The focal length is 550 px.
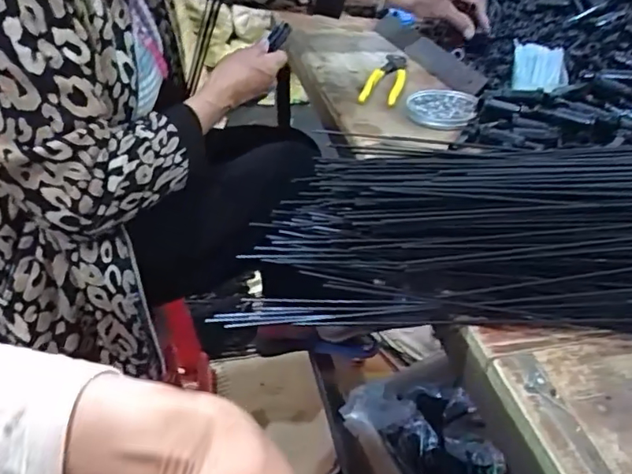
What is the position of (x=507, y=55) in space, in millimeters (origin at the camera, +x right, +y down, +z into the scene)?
(260, -247, 751)

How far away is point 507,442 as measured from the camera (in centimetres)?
88.2

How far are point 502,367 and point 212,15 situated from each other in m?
1.969

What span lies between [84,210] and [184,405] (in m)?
0.335

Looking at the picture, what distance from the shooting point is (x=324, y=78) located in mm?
781

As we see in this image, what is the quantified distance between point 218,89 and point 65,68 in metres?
0.195

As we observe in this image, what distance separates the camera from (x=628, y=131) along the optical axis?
59.1 cm

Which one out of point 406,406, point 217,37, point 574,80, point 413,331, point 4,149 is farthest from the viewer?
point 217,37

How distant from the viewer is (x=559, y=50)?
72.7 cm

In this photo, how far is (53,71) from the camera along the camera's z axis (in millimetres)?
491

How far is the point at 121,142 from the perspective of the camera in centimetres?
55.8

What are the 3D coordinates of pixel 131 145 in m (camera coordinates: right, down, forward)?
(-0.187, -0.093, 0.563)

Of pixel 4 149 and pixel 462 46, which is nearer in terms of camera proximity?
pixel 4 149

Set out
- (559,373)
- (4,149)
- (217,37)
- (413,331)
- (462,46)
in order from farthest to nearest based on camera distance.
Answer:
1. (217,37)
2. (413,331)
3. (462,46)
4. (4,149)
5. (559,373)

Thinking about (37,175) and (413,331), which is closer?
(37,175)

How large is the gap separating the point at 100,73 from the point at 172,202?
0.585 ft

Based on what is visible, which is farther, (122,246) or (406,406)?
(406,406)

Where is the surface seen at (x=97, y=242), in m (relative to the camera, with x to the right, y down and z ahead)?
(-0.240, 0.006, 0.606)

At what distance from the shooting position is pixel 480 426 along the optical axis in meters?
0.924

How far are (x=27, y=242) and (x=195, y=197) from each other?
190 millimetres

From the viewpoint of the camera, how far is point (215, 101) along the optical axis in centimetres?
63.2

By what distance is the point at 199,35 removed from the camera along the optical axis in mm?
2150
